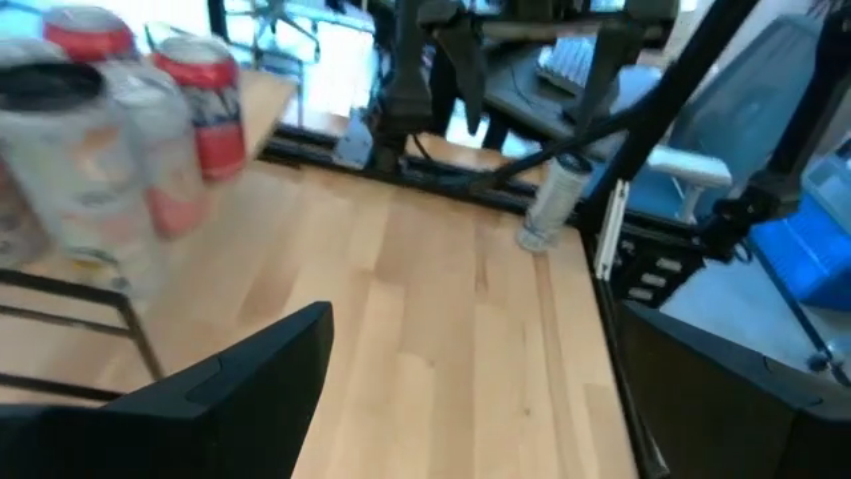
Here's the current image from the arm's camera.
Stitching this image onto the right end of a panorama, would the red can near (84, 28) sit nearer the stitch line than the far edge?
yes
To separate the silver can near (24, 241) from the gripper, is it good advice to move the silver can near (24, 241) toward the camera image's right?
no
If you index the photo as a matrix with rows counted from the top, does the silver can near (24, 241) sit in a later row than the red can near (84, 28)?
yes
